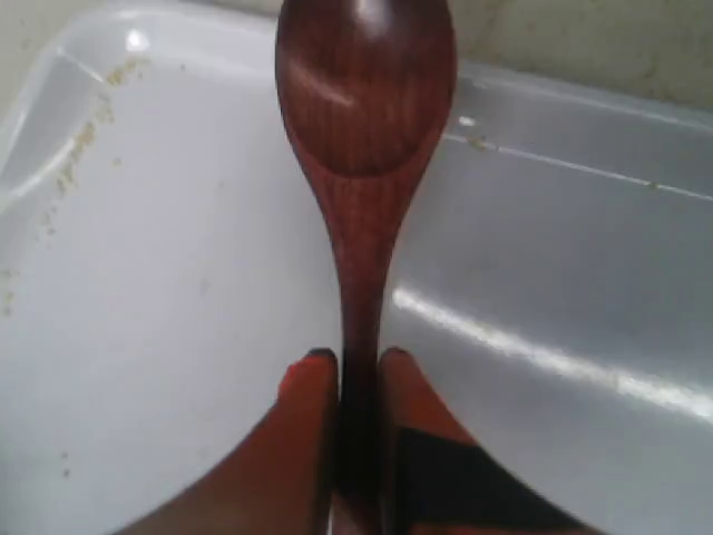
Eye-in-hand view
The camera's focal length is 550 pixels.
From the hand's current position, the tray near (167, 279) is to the left.
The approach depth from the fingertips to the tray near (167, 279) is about 4 cm.
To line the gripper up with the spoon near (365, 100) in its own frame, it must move 6 cm up.
